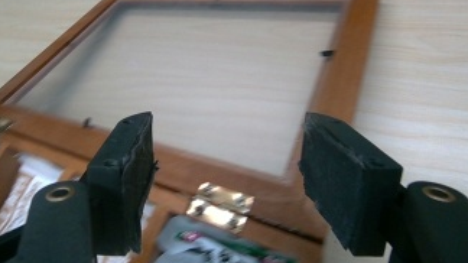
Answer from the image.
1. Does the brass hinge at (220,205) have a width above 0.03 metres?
no
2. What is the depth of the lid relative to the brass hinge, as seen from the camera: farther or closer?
farther
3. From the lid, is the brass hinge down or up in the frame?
down
